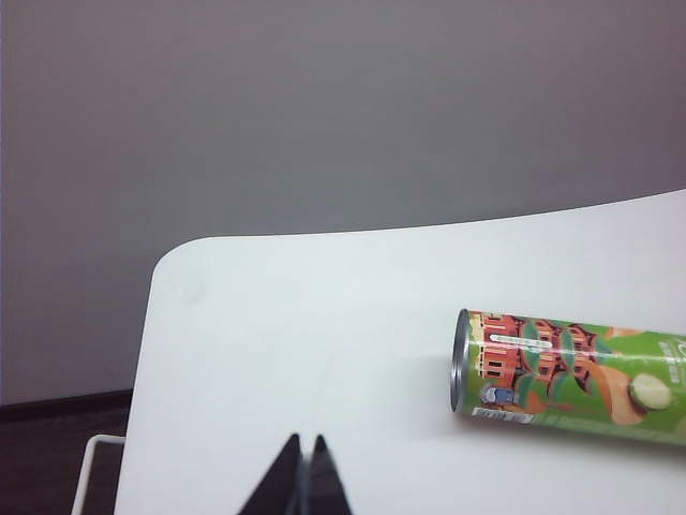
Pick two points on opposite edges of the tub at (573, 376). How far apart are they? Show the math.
Physical size: about 6.2 cm
Edges: (565, 428), (578, 323)
Size in pixels = sqrt((578 - 565)^2 + (428 - 323)^2) = 106 px
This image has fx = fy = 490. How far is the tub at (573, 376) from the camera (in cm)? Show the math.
Depth = focal length * physical size / size in pixels = 490 * 6.2 / 106 = 28.7 cm
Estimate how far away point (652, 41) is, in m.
0.766
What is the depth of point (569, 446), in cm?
30.4
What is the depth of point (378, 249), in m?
0.463
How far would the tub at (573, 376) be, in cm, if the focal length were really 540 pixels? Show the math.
Depth = focal length * physical size / size in pixels = 540 * 6.2 / 106 = 31.6 cm
